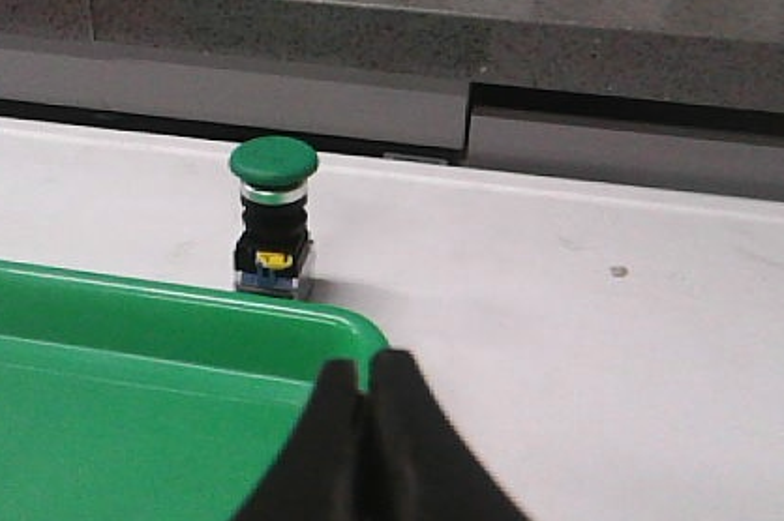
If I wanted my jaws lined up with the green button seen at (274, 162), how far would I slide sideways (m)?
left: 0.040
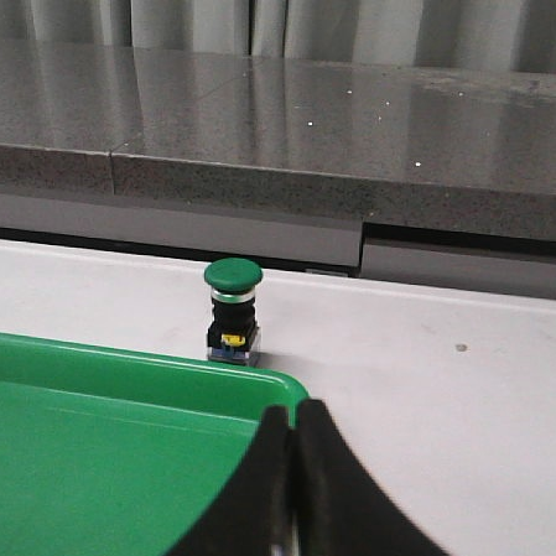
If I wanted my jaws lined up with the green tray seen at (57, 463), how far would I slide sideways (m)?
left: 0.134
